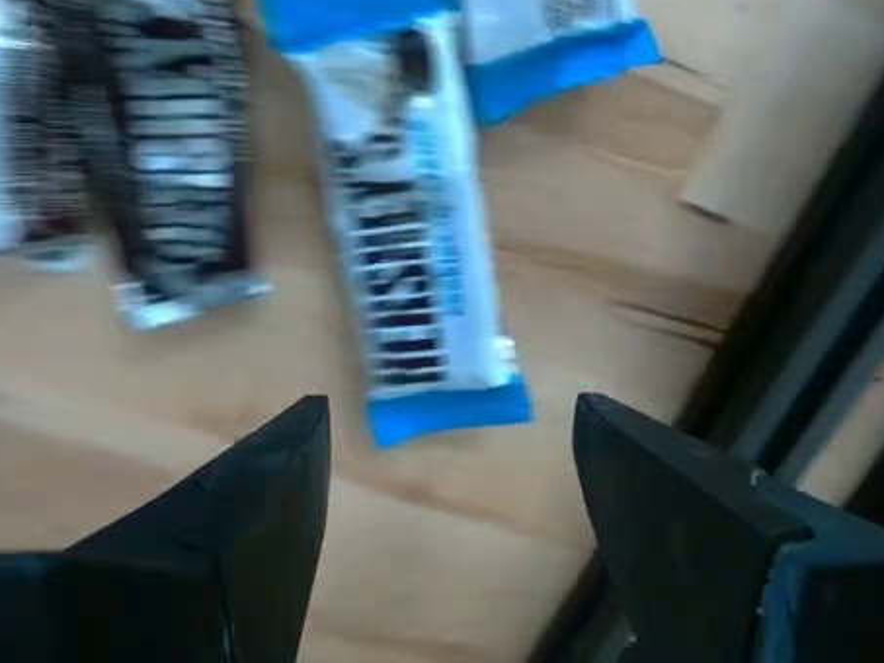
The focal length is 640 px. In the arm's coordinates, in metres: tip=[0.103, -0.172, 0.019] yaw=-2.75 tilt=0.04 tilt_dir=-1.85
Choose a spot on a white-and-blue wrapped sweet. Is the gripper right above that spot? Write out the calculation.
White-and-blue wrapped sweet: pixel (410, 254)
Going straight down, the gripper lands at: (451, 370)
Gap right in the picture ≈ -0.008 m
Gap up in the picture ≈ 0.024 m
Picture right, in the arm's axes = (cos(yaw), sin(yaw)) = (cos(-2.75), sin(-2.75)) = (-0.924, -0.382)
Picture up, in the arm's axes = (-sin(yaw), cos(yaw)) = (0.382, -0.924)
Move = gap right × picture right + gap up × picture up = -0.008 × (-0.924, -0.382) + 0.024 × (0.382, -0.924) = (0.017, -0.019) m
Goal = tip + move = (0.103, -0.172) + (0.017, -0.019) = (0.120, -0.191) m
Distance to move = √(0.017² + (-0.019)²) = 0.025 m
Lined up (within 0.02 m)? 0.025 ≥ 0.02, so no
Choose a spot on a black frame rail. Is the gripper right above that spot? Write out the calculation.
Black frame rail: pixel (859, 332)
Going straight down, the gripper lands at: (451, 370)
Gap right in the picture ≈ 0.083 m
Gap up in the picture ≈ 0.008 m
Picture right, in the arm's axes = (cos(yaw), sin(yaw)) = (cos(-2.75), sin(-2.75)) = (-0.924, -0.382)
Picture up, in the arm's axes = (-sin(yaw), cos(yaw)) = (0.382, -0.924)
Move = gap right × picture right + gap up × picture up = 0.083 × (-0.924, -0.382) + 0.008 × (0.382, -0.924) = (-0.074, -0.039) m
Goal = tip + move = (0.103, -0.172) + (-0.074, -0.039) = (0.029, -0.211) m
Distance to move = √((-0.074)² + (-0.039)²) = 0.084 m
Lined up (within 0.02 m)? 0.084 ≥ 0.02, so no
